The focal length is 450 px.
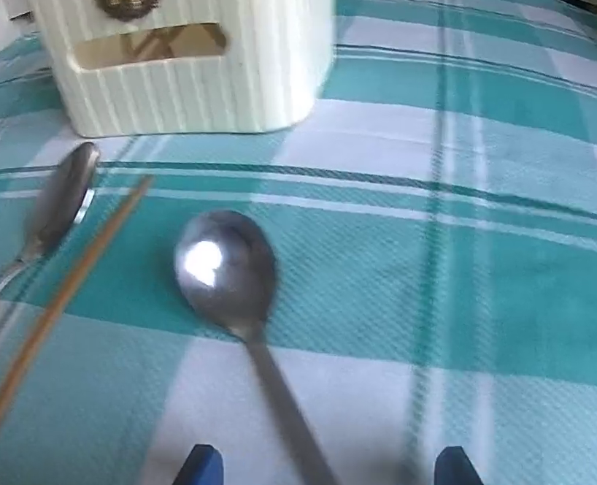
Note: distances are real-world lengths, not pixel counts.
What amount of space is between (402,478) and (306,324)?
0.06 metres

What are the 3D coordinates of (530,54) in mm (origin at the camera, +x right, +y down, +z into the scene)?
(193, -173, 329)

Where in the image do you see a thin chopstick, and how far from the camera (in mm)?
(30,342), 156 mm

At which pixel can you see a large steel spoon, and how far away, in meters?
[226, 266], 0.156 meters

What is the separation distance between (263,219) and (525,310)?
112mm

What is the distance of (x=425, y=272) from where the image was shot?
166mm

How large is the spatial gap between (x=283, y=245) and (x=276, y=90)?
0.09 metres

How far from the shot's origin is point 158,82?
226 millimetres

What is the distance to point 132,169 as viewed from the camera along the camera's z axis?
0.756 ft

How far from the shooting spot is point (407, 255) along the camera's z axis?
0.569 ft

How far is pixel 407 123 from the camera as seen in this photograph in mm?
242

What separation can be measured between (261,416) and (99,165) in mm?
178

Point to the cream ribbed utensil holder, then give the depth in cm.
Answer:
(204,47), 20.8 cm

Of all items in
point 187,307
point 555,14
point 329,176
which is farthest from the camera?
point 555,14

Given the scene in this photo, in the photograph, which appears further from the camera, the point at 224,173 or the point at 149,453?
the point at 224,173

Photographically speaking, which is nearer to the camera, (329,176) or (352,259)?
(352,259)

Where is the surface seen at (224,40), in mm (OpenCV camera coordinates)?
(-37, -100, 203)

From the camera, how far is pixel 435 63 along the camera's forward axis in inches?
11.96

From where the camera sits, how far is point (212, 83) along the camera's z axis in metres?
0.22

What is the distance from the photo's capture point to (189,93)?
0.23 metres
